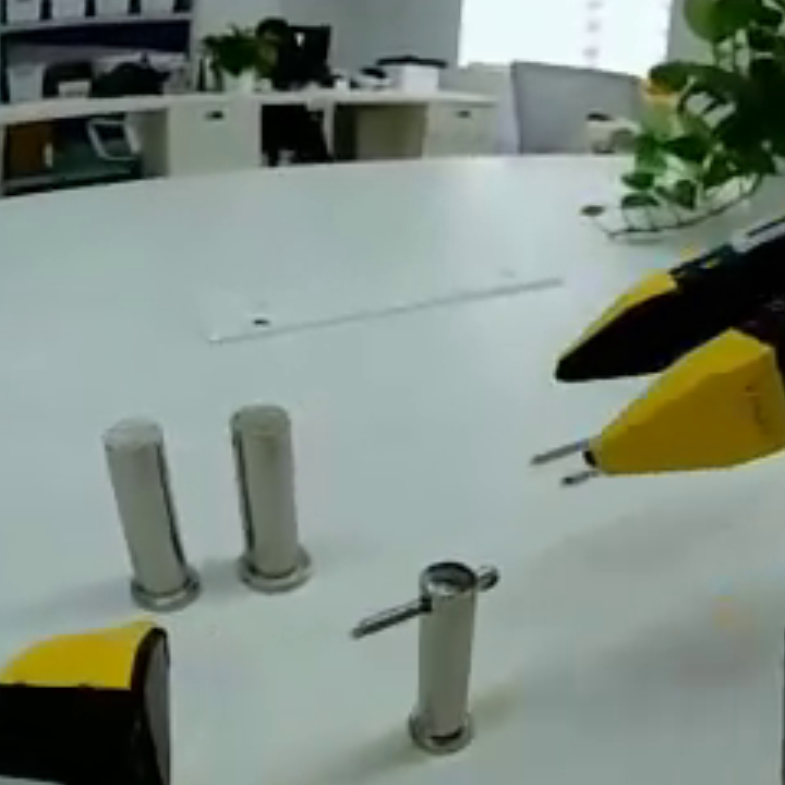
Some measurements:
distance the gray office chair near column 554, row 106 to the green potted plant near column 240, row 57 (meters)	2.11
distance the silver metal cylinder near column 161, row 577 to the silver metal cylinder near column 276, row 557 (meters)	0.04
